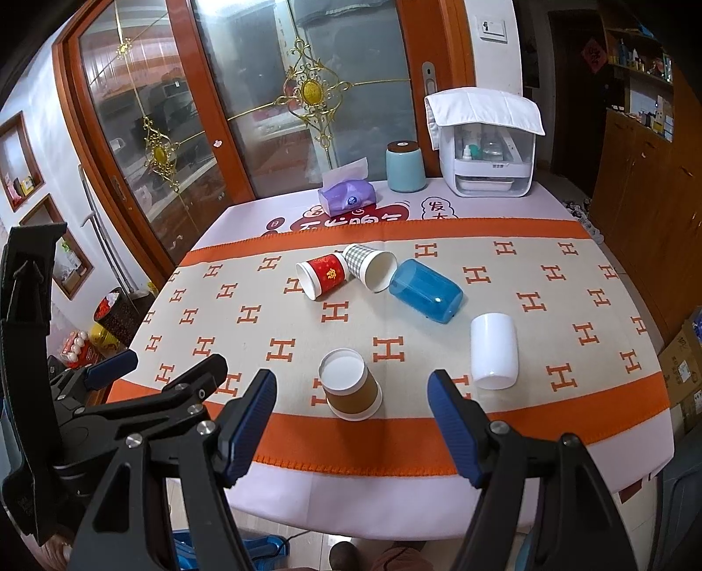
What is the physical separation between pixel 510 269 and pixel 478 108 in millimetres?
385

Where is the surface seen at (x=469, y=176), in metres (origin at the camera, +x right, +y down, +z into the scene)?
(0.295, -0.316, 0.575)

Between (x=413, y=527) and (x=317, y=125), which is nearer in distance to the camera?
(x=413, y=527)

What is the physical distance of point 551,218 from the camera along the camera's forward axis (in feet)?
1.730

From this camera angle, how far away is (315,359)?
0.396 m

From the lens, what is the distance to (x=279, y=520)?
241 millimetres

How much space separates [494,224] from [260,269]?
1.793 ft

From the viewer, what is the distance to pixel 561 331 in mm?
334

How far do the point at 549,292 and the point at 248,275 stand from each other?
2.010ft

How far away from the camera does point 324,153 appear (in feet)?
2.532

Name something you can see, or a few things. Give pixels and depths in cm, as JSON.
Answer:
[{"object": "matt woven cloth", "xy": [548, 308], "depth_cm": 36.8}, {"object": "brown paper cup", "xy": [351, 387], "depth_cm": 27.1}, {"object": "blue cup", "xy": [428, 297], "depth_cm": 37.8}, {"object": "white cup", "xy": [493, 349], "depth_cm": 29.6}]

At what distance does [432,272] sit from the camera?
395 millimetres

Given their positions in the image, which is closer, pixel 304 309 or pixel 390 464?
pixel 390 464

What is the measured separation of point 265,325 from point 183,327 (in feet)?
0.702

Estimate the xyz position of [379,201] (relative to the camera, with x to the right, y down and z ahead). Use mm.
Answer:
(75, -274, 691)

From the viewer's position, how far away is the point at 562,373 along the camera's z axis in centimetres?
29.1

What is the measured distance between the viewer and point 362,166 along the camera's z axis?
2.025 ft
